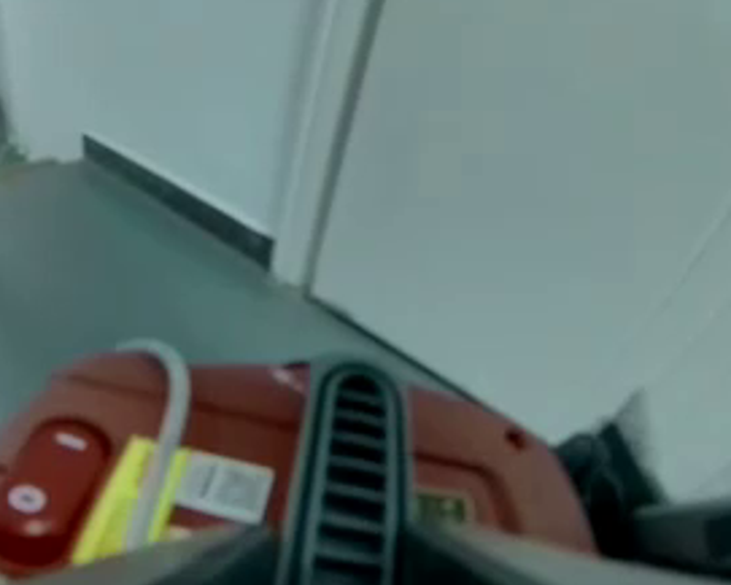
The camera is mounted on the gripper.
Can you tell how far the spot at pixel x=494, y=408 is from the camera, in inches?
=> about 30.3 in
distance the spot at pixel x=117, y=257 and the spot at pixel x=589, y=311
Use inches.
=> about 37.7 in
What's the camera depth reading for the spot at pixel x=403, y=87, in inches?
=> about 24.1 in
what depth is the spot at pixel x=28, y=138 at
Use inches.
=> about 56.6 in
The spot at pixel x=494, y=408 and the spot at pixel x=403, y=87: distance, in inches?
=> about 23.7 in
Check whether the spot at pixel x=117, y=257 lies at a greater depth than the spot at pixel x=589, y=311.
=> yes
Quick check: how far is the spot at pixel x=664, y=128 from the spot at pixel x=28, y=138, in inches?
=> about 85.9 in
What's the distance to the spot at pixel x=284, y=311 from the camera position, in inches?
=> about 33.3 in
